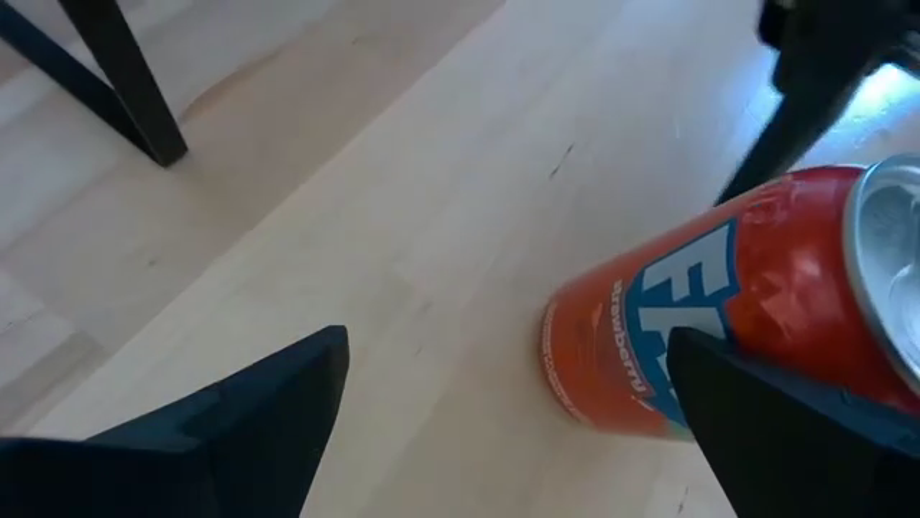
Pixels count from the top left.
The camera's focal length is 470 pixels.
The straight-line distance between the gripper tips and the can @ 719,331 is 1.8 inches.
